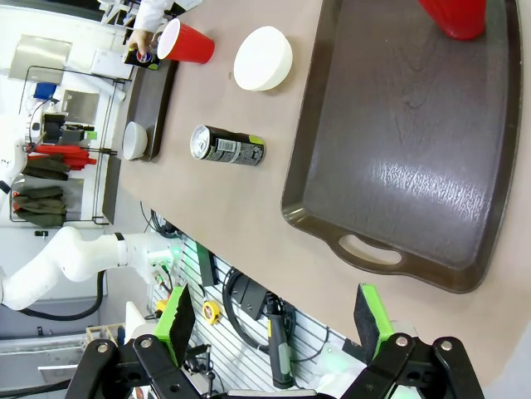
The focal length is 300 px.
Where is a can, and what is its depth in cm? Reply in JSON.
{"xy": [216, 145], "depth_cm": 42.8}
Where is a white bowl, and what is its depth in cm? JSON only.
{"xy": [264, 57], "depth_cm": 43.5}
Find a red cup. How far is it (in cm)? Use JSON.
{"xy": [181, 43], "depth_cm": 56.0}
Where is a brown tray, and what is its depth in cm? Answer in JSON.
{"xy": [404, 150], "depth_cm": 32.8}
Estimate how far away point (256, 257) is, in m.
0.510
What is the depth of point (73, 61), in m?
3.163
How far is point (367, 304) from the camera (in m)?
0.113
